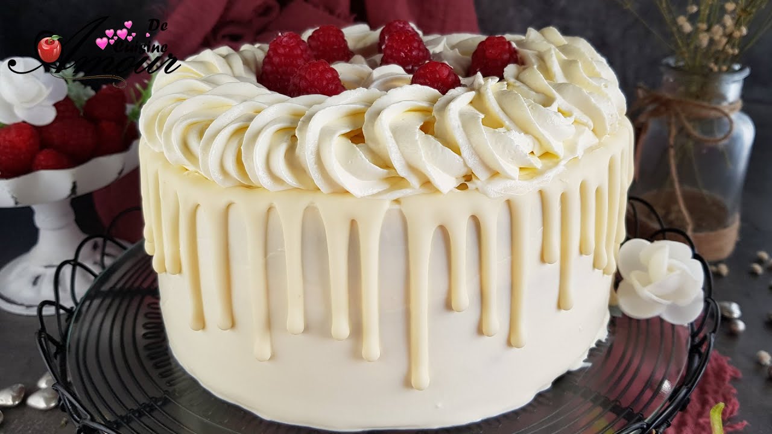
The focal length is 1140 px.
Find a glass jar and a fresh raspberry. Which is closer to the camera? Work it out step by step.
Glass jar: at (696, 156), depth: about 62.2 cm
Fresh raspberry: at (284, 61), depth: about 46.6 cm
Comparison: 46.6 < 62.2
Answer: fresh raspberry
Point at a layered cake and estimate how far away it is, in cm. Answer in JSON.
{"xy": [386, 219], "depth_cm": 41.0}
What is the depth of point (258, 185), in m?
0.414
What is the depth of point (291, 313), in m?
0.423
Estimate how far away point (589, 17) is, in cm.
77.0
